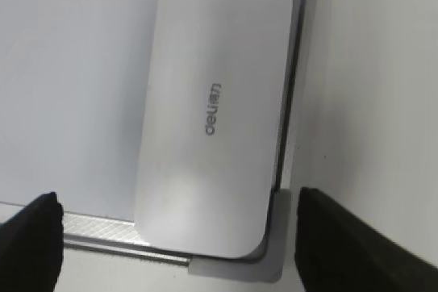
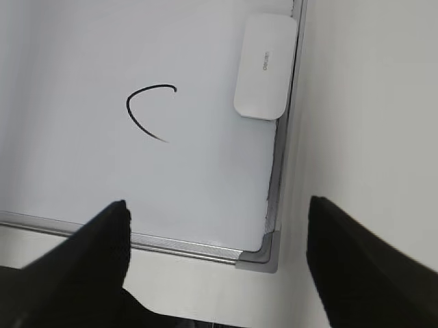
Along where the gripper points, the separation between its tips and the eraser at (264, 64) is 33 centimeters.
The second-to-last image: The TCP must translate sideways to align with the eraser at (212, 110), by 2 centimeters to the right.
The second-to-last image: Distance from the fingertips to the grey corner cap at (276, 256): 10 centimeters.
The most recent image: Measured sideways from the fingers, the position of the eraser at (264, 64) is 7 centimeters to the right.
